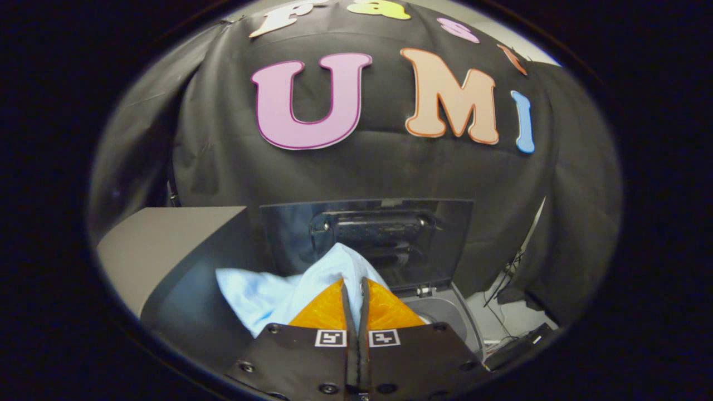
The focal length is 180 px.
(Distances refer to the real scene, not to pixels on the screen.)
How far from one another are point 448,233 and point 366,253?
14.7cm

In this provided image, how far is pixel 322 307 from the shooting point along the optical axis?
9.1 centimetres

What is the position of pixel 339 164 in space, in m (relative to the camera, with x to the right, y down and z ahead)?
(-0.050, -0.120, 0.430)

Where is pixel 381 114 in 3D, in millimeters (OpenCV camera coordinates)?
(52, -254, 379)

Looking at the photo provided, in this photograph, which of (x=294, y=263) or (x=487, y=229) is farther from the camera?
(x=487, y=229)

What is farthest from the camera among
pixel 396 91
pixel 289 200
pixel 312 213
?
pixel 289 200

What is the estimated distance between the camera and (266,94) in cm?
33.9

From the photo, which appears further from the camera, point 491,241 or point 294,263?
point 491,241

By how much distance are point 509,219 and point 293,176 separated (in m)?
0.759

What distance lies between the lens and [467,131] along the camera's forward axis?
0.392 meters

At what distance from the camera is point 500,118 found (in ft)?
1.208

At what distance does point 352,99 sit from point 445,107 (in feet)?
0.771

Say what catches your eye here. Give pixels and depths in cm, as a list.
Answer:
- small square marker (330, 338): 5.8 cm

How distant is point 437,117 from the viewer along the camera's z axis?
0.375 metres

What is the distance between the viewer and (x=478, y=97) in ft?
1.110

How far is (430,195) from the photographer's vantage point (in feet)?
1.546

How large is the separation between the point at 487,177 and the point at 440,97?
30.2 centimetres

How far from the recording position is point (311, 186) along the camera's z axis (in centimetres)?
45.1
